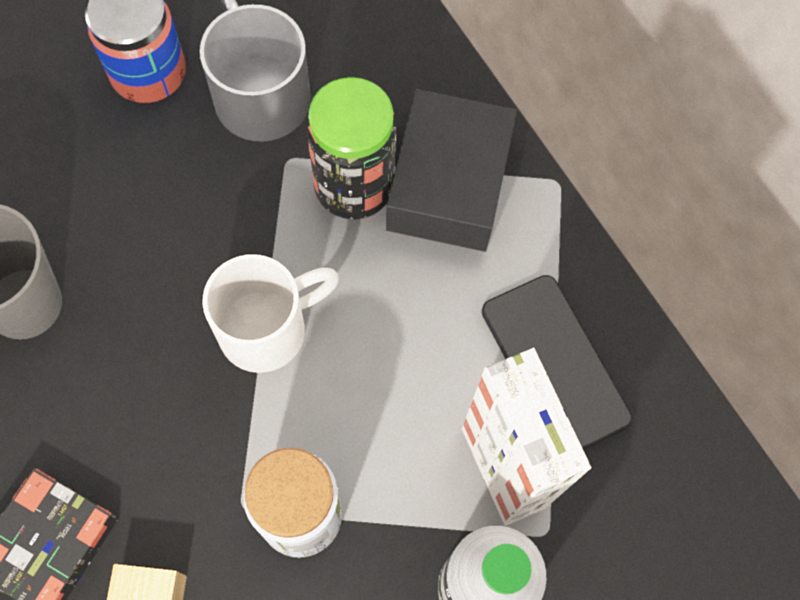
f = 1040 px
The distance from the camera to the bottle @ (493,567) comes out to 0.64 meters.
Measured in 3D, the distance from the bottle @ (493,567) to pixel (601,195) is 1.00 meters.
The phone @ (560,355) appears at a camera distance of 0.86 meters.
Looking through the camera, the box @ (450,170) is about 0.87 meters away.
